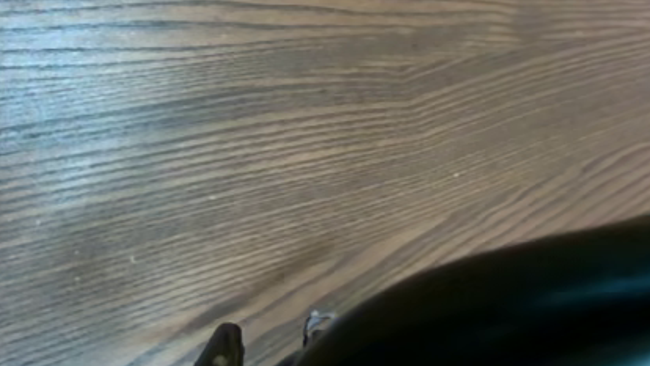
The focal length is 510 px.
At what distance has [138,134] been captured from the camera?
20.4cm

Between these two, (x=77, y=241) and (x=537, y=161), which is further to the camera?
(x=537, y=161)

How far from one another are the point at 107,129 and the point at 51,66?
0.102 ft

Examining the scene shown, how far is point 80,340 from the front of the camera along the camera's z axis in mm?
191

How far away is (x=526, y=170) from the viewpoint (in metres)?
0.355

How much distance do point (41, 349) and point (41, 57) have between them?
110 millimetres

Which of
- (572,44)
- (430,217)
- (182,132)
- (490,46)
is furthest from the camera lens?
(572,44)

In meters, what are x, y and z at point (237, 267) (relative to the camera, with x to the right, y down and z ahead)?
(-0.040, 0.038, 0.230)

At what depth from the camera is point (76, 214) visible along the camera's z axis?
0.190 m

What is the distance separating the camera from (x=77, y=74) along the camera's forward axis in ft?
0.622

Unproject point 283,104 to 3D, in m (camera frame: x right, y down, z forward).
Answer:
(-0.020, -0.038, 0.244)

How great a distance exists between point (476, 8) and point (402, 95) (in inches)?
3.44

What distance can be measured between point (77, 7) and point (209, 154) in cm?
7.9

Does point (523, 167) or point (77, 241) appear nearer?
point (77, 241)

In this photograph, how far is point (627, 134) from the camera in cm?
43.4

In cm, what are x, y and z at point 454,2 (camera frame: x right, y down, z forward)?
(7.8, -11.0, 31.4)

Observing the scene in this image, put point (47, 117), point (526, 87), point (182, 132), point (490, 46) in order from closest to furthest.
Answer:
1. point (47, 117)
2. point (182, 132)
3. point (490, 46)
4. point (526, 87)

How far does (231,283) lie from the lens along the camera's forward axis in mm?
229

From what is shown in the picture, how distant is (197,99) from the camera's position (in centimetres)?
21.8

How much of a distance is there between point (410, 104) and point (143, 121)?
15.2 centimetres

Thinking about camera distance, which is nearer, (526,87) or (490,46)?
(490,46)

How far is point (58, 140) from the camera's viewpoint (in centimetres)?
18.6

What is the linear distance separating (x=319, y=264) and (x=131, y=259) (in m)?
0.094
